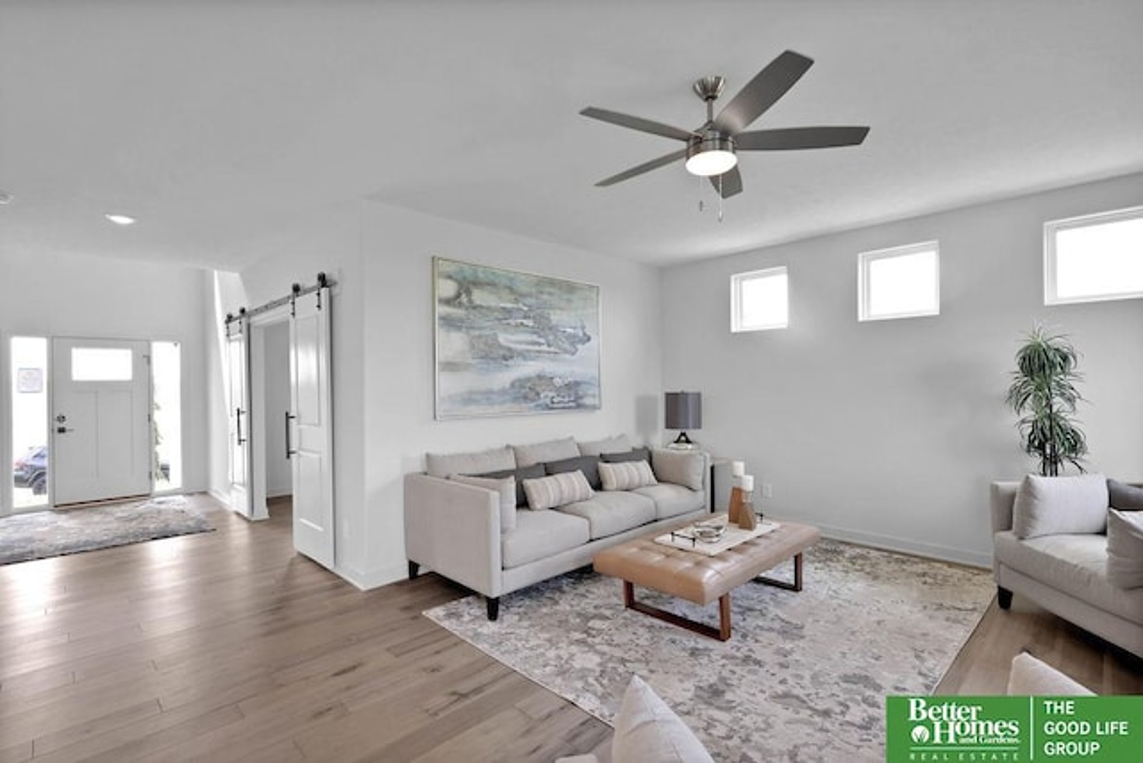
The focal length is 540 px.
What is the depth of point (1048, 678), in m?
1.04
